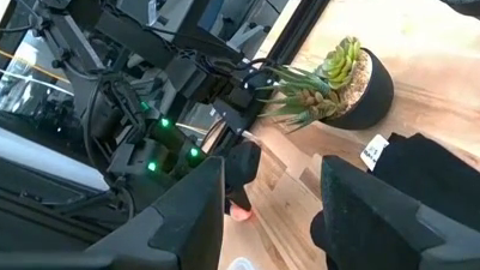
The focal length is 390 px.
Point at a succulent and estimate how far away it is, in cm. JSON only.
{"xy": [335, 69], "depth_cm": 45.9}
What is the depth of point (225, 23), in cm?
358.1
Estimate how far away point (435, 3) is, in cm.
48.4
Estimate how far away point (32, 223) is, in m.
0.669
